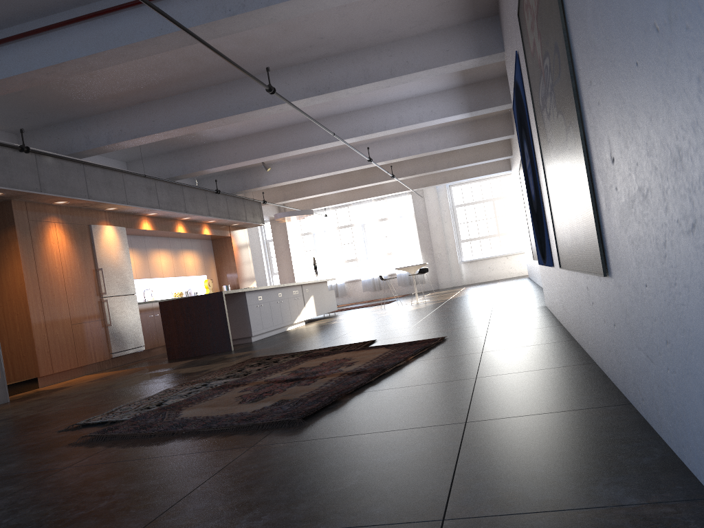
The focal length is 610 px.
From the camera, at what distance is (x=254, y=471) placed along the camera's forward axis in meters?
2.65

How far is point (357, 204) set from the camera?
23274mm

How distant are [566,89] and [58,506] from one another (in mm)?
3052

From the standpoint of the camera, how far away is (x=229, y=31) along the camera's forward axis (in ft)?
20.3

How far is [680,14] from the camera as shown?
131cm

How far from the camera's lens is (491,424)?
2785 millimetres

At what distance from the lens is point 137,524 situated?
222cm

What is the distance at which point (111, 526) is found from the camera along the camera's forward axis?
88.9 inches

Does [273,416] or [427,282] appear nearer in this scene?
[273,416]

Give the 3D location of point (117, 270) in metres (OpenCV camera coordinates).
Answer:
(-4.56, -0.12, 10.68)

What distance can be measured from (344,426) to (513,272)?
19808 mm

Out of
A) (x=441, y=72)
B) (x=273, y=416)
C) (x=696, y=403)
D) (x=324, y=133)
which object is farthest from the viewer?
(x=324, y=133)

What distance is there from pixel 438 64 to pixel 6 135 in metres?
6.77

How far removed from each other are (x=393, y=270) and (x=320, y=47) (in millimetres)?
15280

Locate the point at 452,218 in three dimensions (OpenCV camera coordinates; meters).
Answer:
(2.79, -2.20, 22.72)

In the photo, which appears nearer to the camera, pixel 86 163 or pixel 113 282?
pixel 86 163

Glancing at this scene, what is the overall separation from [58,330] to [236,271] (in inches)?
259

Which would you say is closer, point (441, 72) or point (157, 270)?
point (441, 72)

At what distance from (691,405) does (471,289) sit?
16.4 m

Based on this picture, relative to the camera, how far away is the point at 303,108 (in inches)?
429

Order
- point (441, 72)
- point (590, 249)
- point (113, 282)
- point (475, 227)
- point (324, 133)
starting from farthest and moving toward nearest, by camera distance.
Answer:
point (475, 227) → point (324, 133) → point (113, 282) → point (441, 72) → point (590, 249)

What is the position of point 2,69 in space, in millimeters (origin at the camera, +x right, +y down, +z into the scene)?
(-3944, -2179, 6391)

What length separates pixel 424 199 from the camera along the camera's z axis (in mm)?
22731
